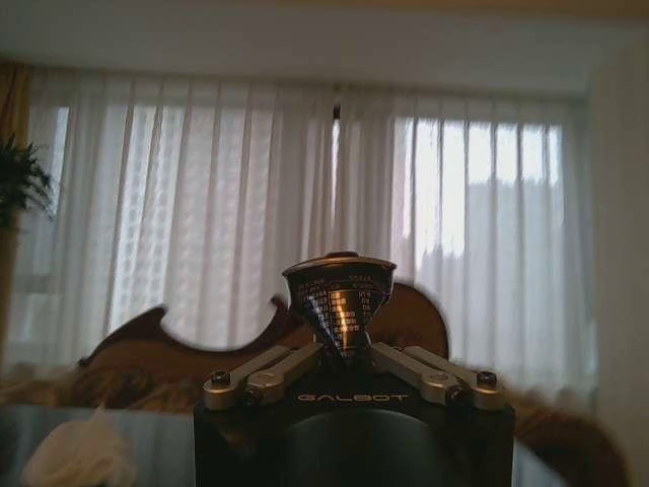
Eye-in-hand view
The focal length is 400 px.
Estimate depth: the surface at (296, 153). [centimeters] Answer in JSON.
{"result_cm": 259.7}
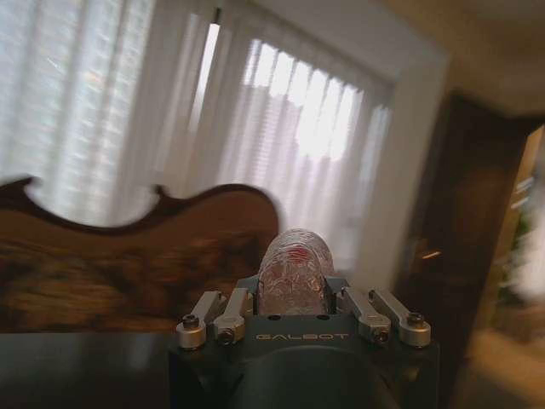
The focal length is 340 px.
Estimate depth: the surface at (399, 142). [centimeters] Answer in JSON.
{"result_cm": 234.0}
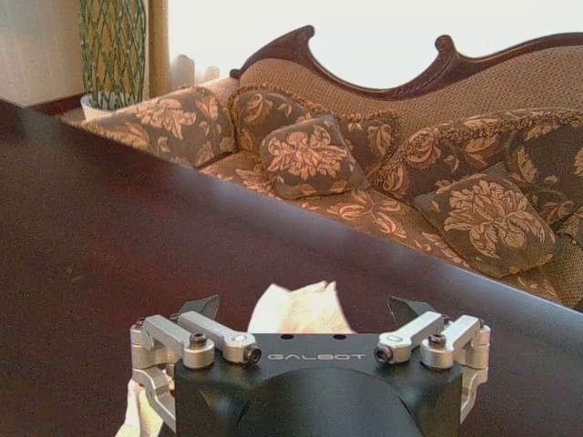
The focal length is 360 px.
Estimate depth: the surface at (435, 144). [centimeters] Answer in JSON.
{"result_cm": 130.1}
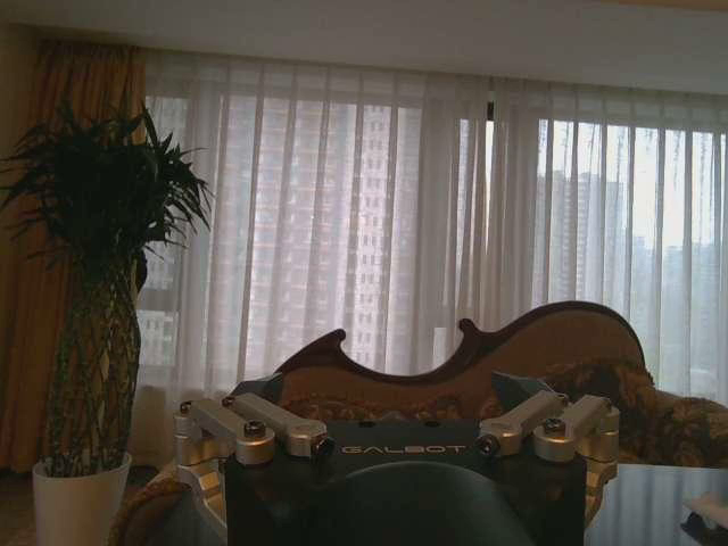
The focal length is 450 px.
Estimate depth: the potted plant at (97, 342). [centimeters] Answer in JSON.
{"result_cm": 175.9}
